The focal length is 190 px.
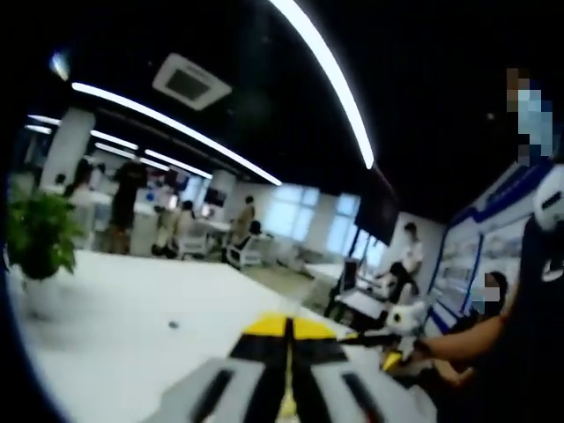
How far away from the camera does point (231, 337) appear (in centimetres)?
51.2

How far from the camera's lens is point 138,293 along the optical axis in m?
0.476

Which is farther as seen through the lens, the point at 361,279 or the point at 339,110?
the point at 339,110

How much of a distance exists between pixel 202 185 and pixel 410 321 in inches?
240.13

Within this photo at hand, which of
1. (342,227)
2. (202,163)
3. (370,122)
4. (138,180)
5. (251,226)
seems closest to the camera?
(138,180)

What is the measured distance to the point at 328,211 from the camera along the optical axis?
15.512ft

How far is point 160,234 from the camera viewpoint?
2.660 metres

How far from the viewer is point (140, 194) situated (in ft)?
11.306

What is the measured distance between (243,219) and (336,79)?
2.892 metres

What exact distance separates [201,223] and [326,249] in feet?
9.855

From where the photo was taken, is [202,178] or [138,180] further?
[202,178]

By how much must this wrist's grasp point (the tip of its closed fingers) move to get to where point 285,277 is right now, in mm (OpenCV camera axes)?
(-116, 1039, 3940)

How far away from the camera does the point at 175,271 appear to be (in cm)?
81.0

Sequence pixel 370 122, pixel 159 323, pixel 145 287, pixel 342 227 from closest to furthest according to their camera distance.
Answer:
pixel 159 323 < pixel 145 287 < pixel 370 122 < pixel 342 227

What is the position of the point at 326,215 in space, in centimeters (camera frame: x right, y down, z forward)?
(93.8, -34.4, 472.8)

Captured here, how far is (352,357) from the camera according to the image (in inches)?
21.71

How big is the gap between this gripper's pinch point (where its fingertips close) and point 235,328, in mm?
573

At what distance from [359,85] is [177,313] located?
2425 mm

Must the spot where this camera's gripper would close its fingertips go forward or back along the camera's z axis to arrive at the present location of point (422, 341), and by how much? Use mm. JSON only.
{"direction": "forward", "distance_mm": 149}

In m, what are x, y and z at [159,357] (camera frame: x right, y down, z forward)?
(-0.323, 0.316, 0.281)

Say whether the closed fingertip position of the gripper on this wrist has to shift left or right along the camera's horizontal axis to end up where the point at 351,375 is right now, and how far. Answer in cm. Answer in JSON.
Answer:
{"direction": "right", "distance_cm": 2.3}

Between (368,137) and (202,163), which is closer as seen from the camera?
(368,137)

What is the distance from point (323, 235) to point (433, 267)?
2.833m

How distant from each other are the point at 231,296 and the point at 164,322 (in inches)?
16.27

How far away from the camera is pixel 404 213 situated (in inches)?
148.66

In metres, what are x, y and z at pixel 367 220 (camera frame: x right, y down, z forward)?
(0.409, -0.042, 0.914)

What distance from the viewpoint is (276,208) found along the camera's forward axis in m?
5.413
